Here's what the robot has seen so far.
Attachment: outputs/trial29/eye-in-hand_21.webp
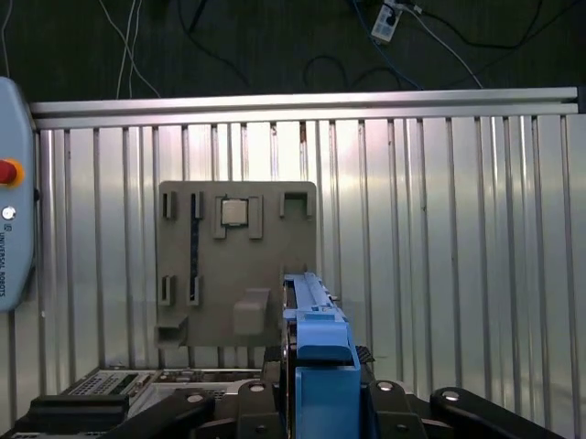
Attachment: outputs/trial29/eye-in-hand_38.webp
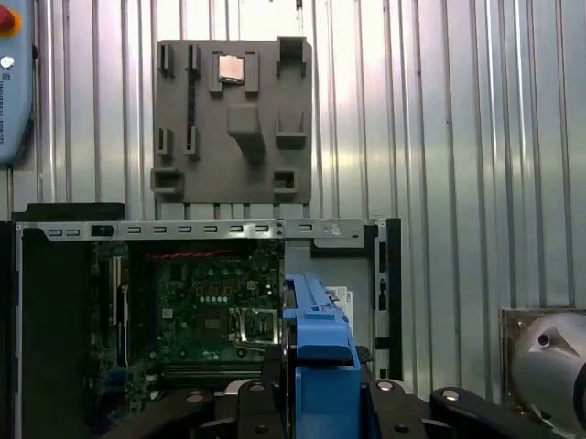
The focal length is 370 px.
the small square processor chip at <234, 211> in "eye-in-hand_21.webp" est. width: 3 centimeters.
